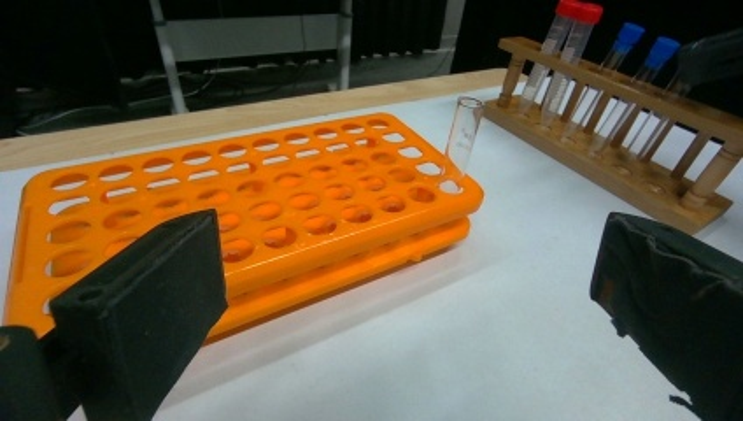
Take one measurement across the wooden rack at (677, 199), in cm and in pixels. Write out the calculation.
Real size: about 21.4 cm
Opposite edges: (500, 95), (724, 178)
Apparent size = sqrt((724 - 500)^2 + (178 - 95)^2) = 239 px
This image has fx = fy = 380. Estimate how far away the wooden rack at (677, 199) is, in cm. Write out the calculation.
Distance = focal length * real size / apparent size = 380 * 21.4 / 239 = 34.0 cm
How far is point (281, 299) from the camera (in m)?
0.199
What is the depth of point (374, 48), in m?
2.348
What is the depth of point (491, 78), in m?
0.609
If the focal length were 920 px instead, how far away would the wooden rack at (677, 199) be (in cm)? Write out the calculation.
Distance = focal length * real size / apparent size = 920 * 21.4 / 239 = 82.4 cm
